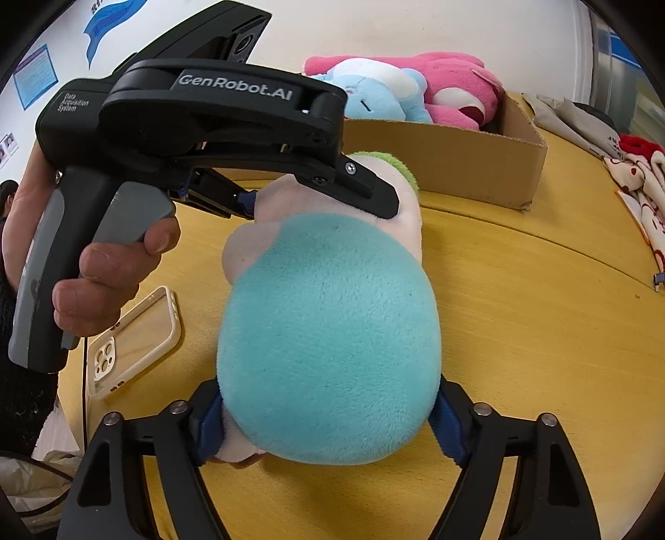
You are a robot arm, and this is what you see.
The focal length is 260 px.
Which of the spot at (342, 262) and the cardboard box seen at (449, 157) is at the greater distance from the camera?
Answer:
the cardboard box seen at (449, 157)
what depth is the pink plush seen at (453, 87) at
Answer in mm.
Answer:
~250 mm
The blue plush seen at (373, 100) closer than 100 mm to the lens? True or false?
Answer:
false
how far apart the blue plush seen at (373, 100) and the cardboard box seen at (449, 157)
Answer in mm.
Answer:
~105 mm
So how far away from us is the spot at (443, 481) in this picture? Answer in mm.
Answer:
~115 mm
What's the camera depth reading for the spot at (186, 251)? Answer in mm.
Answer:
~286 mm
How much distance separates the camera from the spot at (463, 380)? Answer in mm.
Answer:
~153 mm
